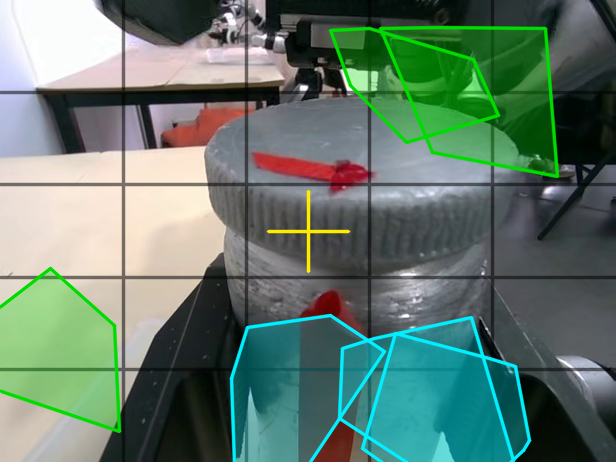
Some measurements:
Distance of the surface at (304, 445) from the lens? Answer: 6.7 cm.
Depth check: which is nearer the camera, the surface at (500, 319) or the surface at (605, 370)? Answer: The surface at (500, 319).
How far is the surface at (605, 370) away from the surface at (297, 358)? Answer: 38.1 cm.
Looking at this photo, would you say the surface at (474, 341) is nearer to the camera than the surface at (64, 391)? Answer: Yes.
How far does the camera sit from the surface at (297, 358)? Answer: 6.1 cm.
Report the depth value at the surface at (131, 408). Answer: 5.7 cm.
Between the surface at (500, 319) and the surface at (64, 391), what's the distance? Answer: 29.1 cm.
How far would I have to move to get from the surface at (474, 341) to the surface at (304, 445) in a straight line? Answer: 3.5 cm.
